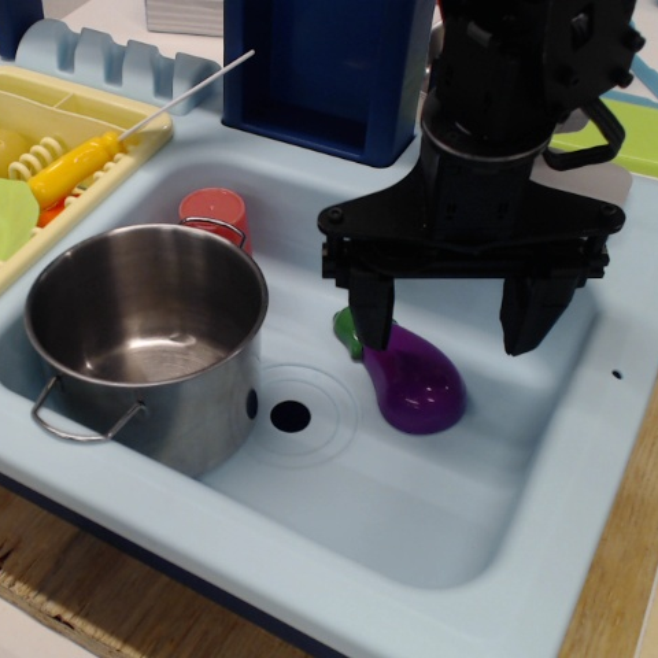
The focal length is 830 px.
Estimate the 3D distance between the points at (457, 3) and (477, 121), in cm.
3.3
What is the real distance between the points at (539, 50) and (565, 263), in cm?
9.4
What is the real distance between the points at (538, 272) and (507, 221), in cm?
3.1
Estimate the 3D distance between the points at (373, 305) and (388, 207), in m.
0.037
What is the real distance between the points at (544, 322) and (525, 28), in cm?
12.5
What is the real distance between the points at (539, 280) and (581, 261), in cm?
1.8
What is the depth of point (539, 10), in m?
0.224
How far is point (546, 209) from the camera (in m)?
0.287
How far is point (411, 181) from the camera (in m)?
0.301
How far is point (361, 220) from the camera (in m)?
0.292
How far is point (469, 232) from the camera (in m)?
0.278
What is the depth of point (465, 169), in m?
0.256
